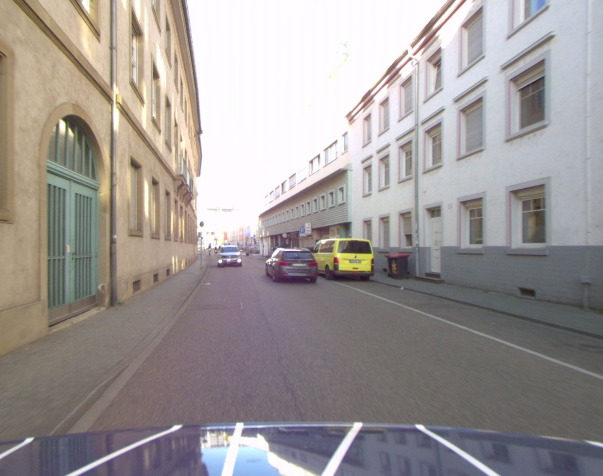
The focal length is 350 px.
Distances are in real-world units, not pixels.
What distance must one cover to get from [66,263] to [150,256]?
5.66 metres

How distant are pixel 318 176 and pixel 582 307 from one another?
22457mm

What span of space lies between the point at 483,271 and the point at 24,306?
39.5 feet

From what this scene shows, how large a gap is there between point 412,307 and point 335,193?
53.5 ft

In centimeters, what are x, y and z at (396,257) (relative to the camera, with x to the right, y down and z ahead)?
(387, 85, 1604)

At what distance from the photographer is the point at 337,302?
10533 mm

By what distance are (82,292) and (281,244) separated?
37.5m

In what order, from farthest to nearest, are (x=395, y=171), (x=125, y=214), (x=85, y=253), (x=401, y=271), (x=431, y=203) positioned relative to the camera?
1. (x=395, y=171)
2. (x=401, y=271)
3. (x=431, y=203)
4. (x=125, y=214)
5. (x=85, y=253)

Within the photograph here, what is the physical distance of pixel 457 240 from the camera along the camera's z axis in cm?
1322

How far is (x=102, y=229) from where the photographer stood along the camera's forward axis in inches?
289

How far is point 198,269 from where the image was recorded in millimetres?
21840

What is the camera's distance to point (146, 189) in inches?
433

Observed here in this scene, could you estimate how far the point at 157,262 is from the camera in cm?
1258

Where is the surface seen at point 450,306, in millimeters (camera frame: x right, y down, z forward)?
(4040, 1939, 10748)

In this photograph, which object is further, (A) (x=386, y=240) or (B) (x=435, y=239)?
(A) (x=386, y=240)

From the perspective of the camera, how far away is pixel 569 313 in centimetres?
917

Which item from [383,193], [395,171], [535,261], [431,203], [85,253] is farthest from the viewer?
[383,193]

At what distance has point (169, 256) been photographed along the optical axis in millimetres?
15202

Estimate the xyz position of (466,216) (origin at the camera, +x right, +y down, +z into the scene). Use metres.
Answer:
(5.37, -0.72, 13.08)

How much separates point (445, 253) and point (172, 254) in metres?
11.6

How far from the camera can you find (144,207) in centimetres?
1073

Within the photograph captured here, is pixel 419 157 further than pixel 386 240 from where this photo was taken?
No
